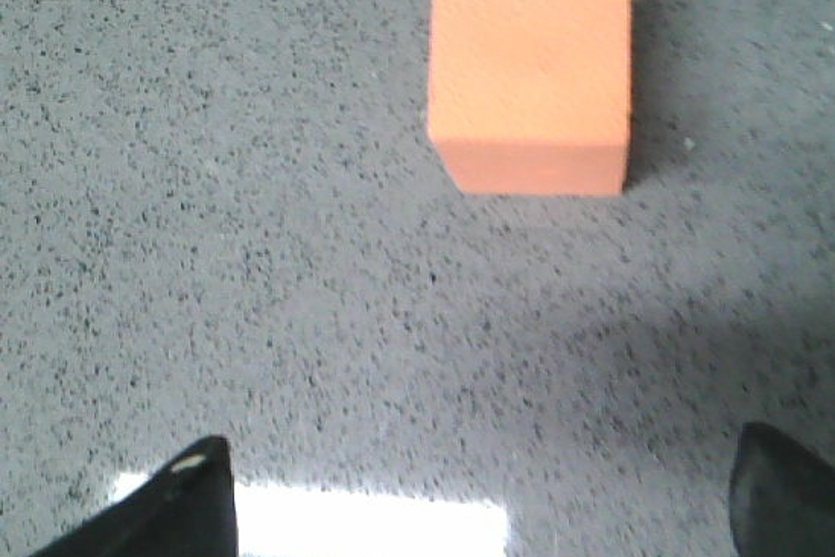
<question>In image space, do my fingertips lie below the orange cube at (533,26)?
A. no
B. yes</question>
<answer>B</answer>
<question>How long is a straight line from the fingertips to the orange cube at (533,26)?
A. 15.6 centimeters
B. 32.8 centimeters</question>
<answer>A</answer>
